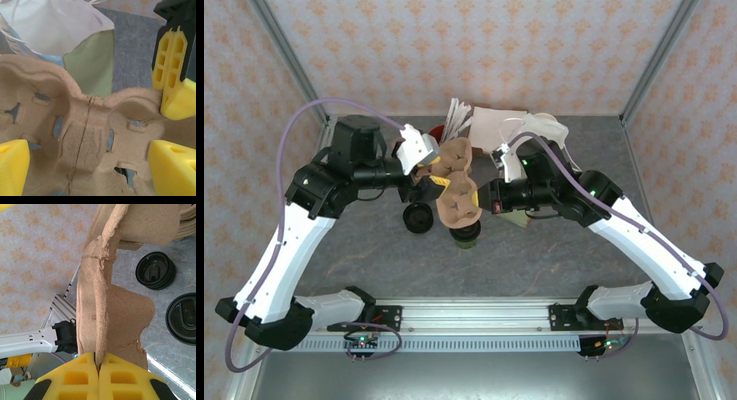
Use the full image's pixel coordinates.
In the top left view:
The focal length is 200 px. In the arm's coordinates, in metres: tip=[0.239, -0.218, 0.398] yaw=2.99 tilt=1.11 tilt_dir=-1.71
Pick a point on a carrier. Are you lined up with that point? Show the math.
Carrier: at (85, 120)
Spot straight below the gripper: (91, 174)
Offset right in the picture ≈ -0.003 m
Offset up in the picture ≈ 0.031 m
Picture right, in the arm's axes = (cos(yaw), sin(yaw)) = (cos(2.99), sin(2.99)) = (-0.989, 0.151)
Picture up, in the arm's axes = (-sin(yaw), cos(yaw)) = (-0.151, -0.989)
Move = offset right × picture right + offset up × picture up = -0.003 × (-0.989, 0.151) + 0.031 × (-0.151, -0.989) = (-0.002, -0.031) m
Target = tip + move = (0.239, -0.218) + (-0.002, -0.031) = (0.237, -0.249) m
Length of the move = √((-0.002)² + (-0.031)²) = 0.031 m
Lined up (within 0.02 m)? 0.031 ≥ 0.02, so no
